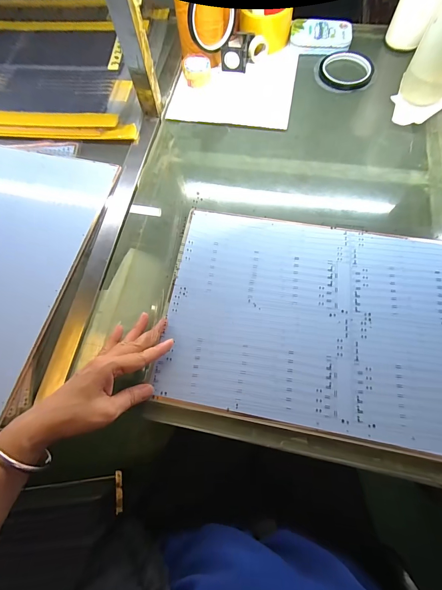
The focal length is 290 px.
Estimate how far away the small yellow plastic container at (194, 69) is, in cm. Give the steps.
Opposite edges: (196, 55), (196, 87)
Physical size ≈ 5.7 cm
Size in pixels = 87 - 55 = 32 px
Depth = focal length * physical size / size in pixels = 290 * 5.7 / 32 = 51.7 cm
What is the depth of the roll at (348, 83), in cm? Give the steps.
Opposite edges: (318, 72), (374, 72)
Physical size ≈ 9.9 cm
Size in pixels = 374 - 318 = 56 px
Depth = focal length * physical size / size in pixels = 290 * 9.9 / 56 = 51.3 cm
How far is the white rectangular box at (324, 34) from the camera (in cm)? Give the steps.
Opposite edges: (290, 35), (352, 38)
Physical size ≈ 11.6 cm
Size in pixels = sqrt((352 - 290)^2 + (38 - 35)^2) = 62 px
Depth = focal length * physical size / size in pixels = 290 * 11.6 / 62 = 54.3 cm
